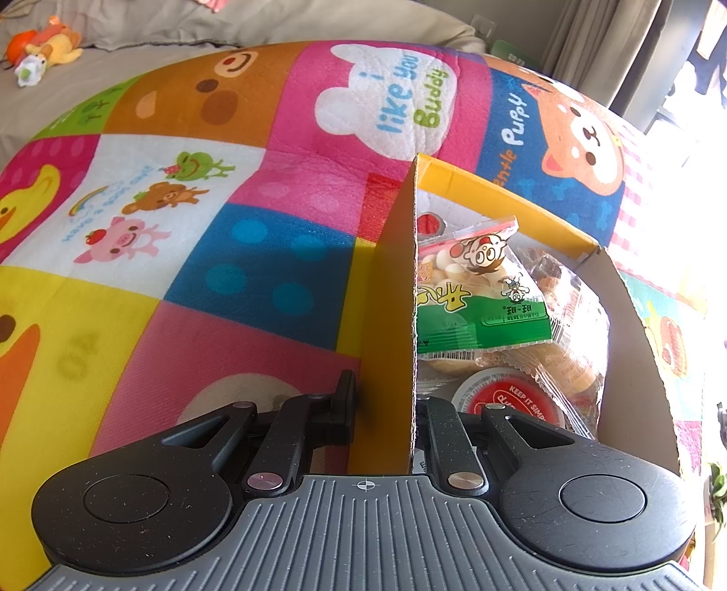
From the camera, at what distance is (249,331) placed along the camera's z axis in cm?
17.0

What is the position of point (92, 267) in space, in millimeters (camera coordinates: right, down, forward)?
(-178, -22, 168)

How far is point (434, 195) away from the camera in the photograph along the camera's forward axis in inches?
7.94

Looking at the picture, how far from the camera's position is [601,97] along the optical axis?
523mm

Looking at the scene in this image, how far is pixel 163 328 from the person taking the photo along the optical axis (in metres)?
0.155

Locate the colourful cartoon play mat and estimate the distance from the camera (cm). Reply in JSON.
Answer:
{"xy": [191, 255], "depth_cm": 19.1}

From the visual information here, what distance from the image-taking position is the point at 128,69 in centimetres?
54.4

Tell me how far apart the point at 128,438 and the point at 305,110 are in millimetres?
296

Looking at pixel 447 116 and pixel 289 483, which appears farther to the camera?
pixel 447 116

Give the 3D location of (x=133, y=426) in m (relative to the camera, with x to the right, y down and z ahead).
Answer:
(-0.105, 0.056, 0.120)

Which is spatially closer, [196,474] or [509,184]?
[196,474]

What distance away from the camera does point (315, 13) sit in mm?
655

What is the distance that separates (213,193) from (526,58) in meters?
0.935

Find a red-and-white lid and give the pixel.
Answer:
(509, 400)

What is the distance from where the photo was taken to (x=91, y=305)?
0.490 ft

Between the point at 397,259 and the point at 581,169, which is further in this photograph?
the point at 581,169

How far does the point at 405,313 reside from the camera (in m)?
0.108

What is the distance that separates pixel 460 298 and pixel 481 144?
233 millimetres

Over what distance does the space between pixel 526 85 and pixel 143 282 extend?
42.4 cm

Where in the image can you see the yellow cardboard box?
(390, 290)
